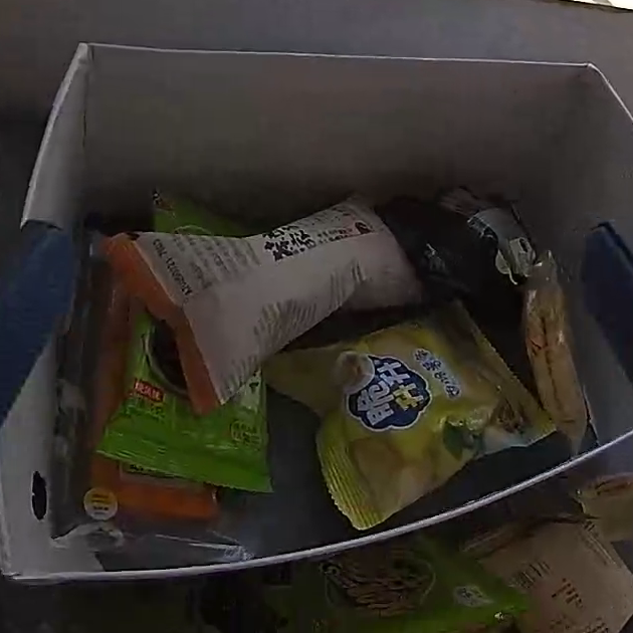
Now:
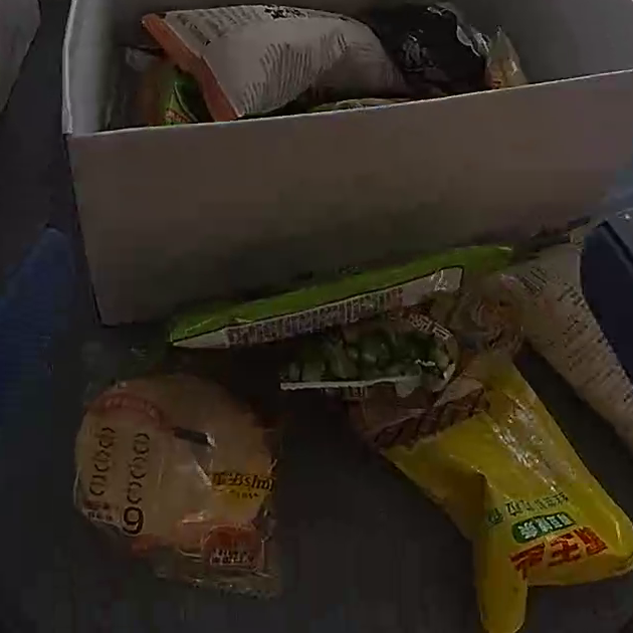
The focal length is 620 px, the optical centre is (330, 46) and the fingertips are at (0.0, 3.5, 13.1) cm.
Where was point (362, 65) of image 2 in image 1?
[377, 290]
